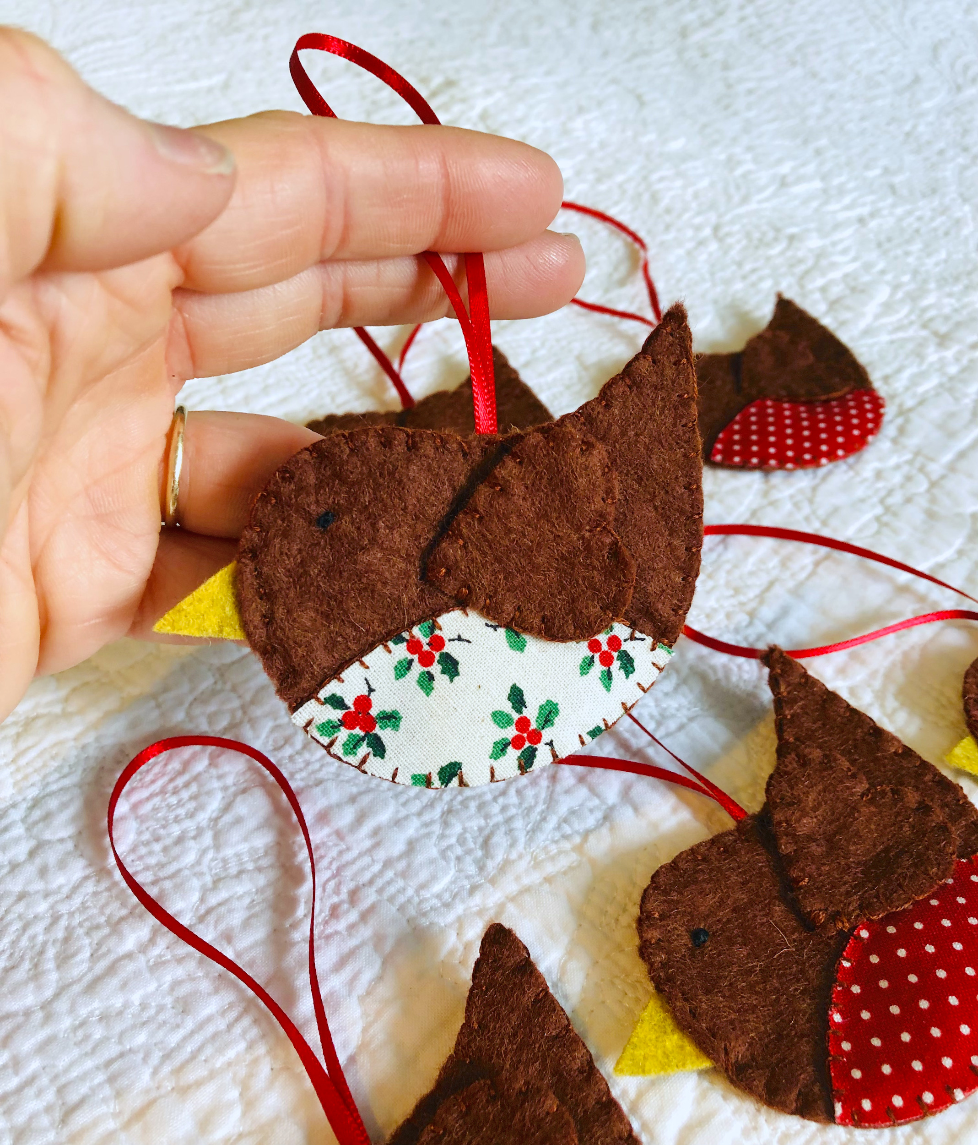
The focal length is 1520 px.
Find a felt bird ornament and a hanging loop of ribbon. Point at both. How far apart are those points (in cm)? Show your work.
Felt bird ornament: pixel (472, 576), depth ~ 25.9 cm
Hanging loop of ribbon: pixel (433, 259), depth ~ 29.9 cm
Difference in the image plane ~ 6.3 cm
Depth difference = 29.9 - 25.9 = 4.0 cm
Distance = sqrt(difference in the image plane**2 + depth difference**2) = sqrt(6.3**2 + 4.0**2) = 7.5 cm
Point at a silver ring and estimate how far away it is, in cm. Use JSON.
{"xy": [174, 466], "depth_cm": 28.5}
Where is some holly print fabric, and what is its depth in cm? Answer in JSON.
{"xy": [477, 702], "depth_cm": 26.3}
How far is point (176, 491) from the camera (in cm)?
28.6
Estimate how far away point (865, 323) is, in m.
0.376
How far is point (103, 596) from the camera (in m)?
0.285
